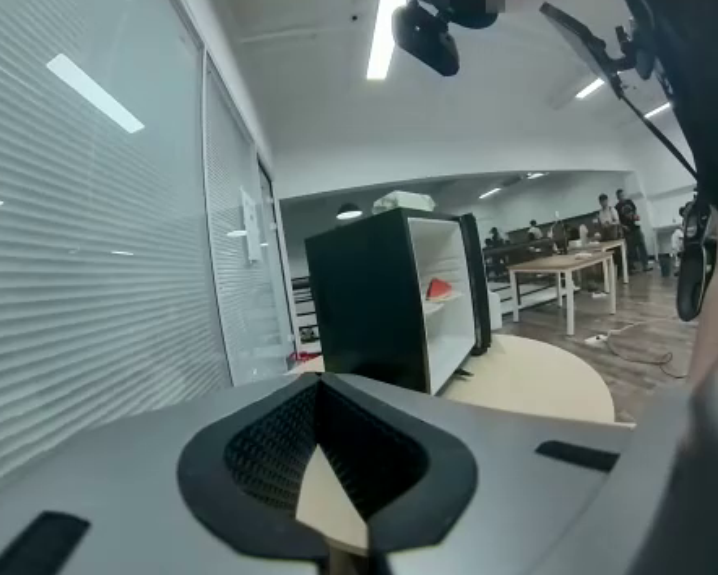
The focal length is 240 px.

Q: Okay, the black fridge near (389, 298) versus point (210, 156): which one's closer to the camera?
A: The black fridge near (389, 298)
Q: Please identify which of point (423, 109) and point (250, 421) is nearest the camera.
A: Point (250, 421)
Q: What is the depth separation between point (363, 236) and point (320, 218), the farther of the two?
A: 294.9 cm
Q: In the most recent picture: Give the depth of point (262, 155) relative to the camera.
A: 212.9 cm
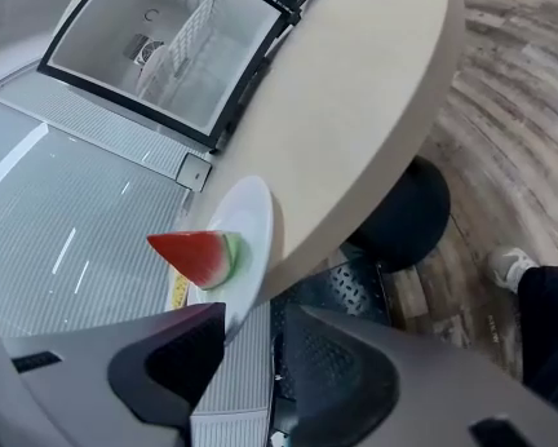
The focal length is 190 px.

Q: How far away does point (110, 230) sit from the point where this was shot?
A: 67.7 cm
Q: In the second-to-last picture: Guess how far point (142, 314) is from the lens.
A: 45.3 cm
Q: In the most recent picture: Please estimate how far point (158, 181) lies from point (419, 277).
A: 128.5 cm
